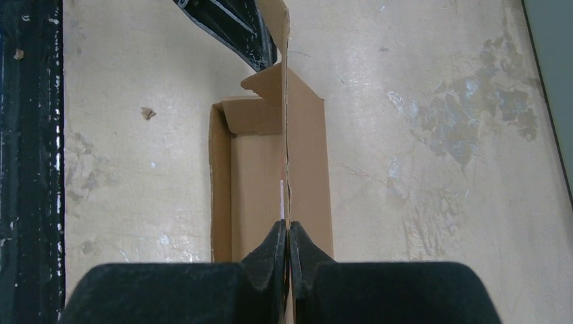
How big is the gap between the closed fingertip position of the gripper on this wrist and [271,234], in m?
0.03

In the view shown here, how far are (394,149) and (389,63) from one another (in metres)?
0.10

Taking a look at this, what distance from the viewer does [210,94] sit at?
12.96 inches

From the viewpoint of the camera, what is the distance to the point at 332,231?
1.013 ft

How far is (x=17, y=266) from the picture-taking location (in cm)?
29.6

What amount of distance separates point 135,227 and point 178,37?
0.721 feet

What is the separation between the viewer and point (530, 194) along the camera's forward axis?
0.32 metres

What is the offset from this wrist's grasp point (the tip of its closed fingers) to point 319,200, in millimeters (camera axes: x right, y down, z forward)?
(29, 8, 147)

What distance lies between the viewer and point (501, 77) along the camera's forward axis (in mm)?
336

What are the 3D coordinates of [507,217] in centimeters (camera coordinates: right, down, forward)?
(23.2, 5.5, 31.2)

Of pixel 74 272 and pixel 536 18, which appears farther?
pixel 536 18

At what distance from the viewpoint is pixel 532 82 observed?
1.099 feet

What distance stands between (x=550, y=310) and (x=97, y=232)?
477mm

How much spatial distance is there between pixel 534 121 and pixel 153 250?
44.3 cm

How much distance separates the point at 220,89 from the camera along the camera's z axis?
33.0 centimetres

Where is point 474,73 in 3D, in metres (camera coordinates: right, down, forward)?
(0.211, -0.107, 0.336)

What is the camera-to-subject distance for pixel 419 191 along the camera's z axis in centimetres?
31.5

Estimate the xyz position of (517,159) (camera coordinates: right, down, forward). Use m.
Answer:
(0.250, -0.007, 0.322)

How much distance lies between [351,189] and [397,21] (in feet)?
0.68

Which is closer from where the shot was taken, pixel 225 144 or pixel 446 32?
pixel 225 144

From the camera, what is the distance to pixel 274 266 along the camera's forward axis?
8.3 centimetres

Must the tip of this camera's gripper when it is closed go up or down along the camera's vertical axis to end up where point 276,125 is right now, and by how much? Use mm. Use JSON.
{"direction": "up", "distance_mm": 68}

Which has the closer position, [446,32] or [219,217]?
[219,217]

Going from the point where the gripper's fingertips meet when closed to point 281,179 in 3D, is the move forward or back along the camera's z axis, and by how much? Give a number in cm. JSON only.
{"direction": "forward", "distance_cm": 16.4}

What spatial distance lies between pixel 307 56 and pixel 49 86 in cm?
29.4
